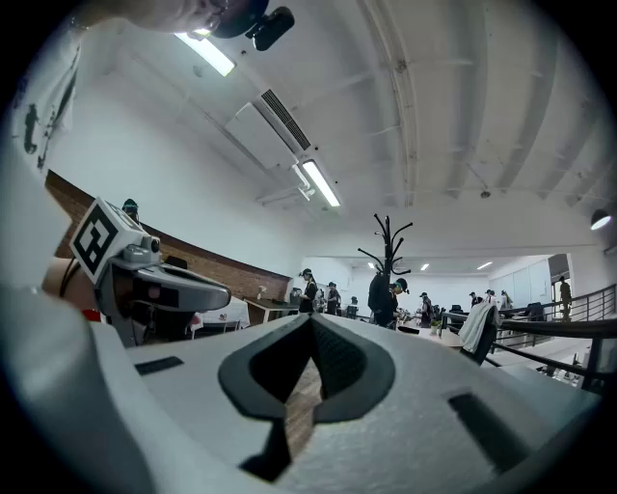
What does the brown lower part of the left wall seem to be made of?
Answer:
Brick
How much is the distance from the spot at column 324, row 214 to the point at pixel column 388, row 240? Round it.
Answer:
around 3.3 meters
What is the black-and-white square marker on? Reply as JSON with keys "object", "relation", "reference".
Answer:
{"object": "black-and-white square marker", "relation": "on", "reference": "white cube"}
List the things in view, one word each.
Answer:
people, lights, ceiling, railing, gripper, vent, wall
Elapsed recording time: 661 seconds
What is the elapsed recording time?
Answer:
661 seconds
